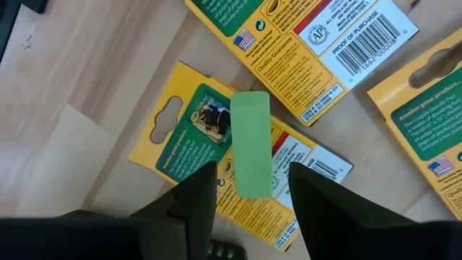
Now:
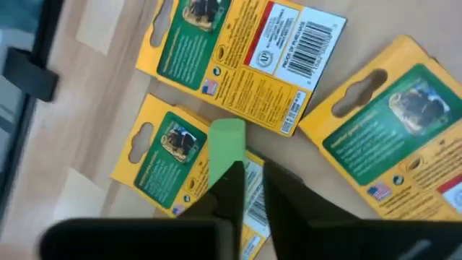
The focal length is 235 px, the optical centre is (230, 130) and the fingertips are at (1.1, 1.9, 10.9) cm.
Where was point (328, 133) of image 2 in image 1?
[400, 104]
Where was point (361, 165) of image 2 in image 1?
[427, 140]
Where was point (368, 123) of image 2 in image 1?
[445, 95]
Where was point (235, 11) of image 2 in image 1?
out of view
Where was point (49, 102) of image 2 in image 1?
[40, 14]
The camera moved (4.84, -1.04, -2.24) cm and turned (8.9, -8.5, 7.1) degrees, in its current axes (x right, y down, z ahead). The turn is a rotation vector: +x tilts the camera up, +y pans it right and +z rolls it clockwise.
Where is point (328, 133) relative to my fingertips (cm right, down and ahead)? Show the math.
In image 1: (400, 104)
Lens distortion: small
Corrected for the turn = (400, 104) rotated by (-8.9, 8.5, -7.1) degrees = (454, 114)
Disparity in x = 454 − 328 = 126 px
Pixels from centre = 454 − 230 = 224 px
Depth = (focal length × move right − pixels from centre × move ahead) ÷ disparity = (235 × 4.84 − 224 × (-2.24)) ÷ 126 = (1137.4 − (-501.76)) ÷ 126 = 1639.16 ÷ 126 = 13.0 cm
Right of the camera = (x − centre x) × depth ÷ focal length = (328 − 230) × 13.0 ÷ 235 = 5.4 cm
Down from the camera = (y − centre y) × depth ÷ focal length = (133 − 130) × 13.0 ÷ 235 = 0.2 cm
From the fingertips = (right, down, depth) − fingertips = (5.4, 0.2, 13.0) − (1.1, 1.9, 10.9) = (4.3, -1.7, 2.1) cm
Is that point where the fingertips would close? no
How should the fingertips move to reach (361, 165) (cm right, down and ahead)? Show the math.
In image 1: (427, 140)
Lens distortion: small
Corrected for the turn = (427, 140) rotated by (-8.9, 8.5, -7.1) degrees = (500, 150)
Disparity in x = 500 − 361 = 139 px
Pixels from centre = 500 − 230 = 270 px
Depth = (focal length × move right − pixels from centre × move ahead) ÷ disparity = (235 × 4.84 − 270 × (-2.24)) ÷ 139 = (1137.4 − (-604.8)) ÷ 139 = 1742.2 ÷ 139 = 12.5 cm
Right of the camera = (x − centre x) × depth ÷ focal length = (361 − 230) × 12.5 ÷ 235 = 7.0 cm
Down from the camera = (y − centre y) × depth ÷ focal length = (165 − 130) × 12.5 ÷ 235 = 1.9 cm
From the fingertips = (right, down, depth) − fingertips = (7.0, 1.9, 12.5) − (1.1, 1.9, 10.9) = (5.9, 0.0, 1.6) cm
Is that point where the fingertips would close? no
